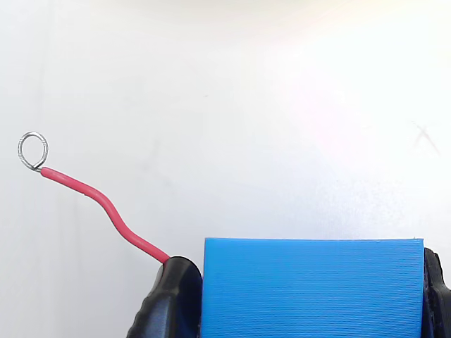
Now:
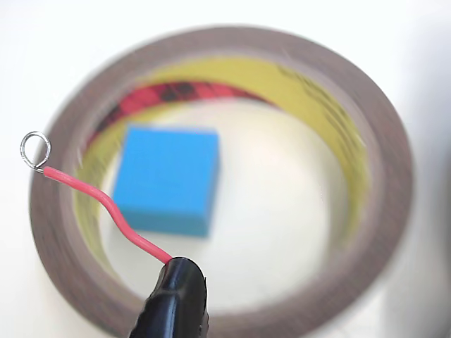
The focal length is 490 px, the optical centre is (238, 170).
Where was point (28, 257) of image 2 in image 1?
out of view
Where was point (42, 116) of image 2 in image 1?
out of view
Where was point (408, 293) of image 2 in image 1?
out of view
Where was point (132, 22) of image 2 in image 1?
out of view
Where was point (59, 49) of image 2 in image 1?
out of view
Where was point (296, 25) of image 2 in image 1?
out of view
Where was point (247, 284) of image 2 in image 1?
out of view
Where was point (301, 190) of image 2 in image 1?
out of view
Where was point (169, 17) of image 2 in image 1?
out of view
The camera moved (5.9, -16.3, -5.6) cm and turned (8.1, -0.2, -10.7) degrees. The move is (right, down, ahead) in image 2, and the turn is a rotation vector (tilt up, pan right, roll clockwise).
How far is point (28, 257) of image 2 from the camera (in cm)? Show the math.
Same point in image 1: out of view, so can't triangulate
Depth by eye ≈ 27.0 cm
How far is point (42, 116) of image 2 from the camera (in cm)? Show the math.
Same point in image 1: out of view, so can't triangulate
Depth by eye ≈ 31.2 cm
